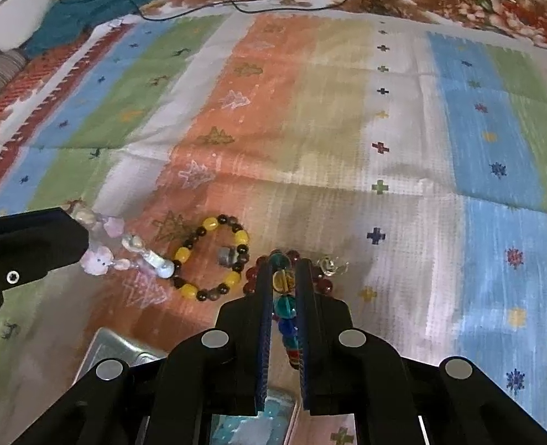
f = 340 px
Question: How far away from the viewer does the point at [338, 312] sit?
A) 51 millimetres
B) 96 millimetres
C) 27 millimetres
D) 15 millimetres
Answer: B

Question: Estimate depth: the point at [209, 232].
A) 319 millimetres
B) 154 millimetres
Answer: A

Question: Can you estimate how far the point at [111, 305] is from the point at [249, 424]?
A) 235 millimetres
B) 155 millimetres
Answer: B

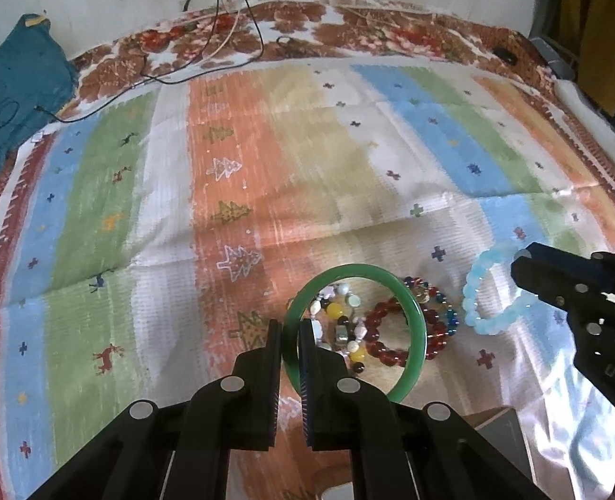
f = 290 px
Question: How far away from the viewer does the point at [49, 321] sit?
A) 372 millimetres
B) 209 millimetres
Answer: B

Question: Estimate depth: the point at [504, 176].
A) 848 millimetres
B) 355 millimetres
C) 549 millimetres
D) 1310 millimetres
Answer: B

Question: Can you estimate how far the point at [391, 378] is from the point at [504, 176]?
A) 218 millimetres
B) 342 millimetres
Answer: B

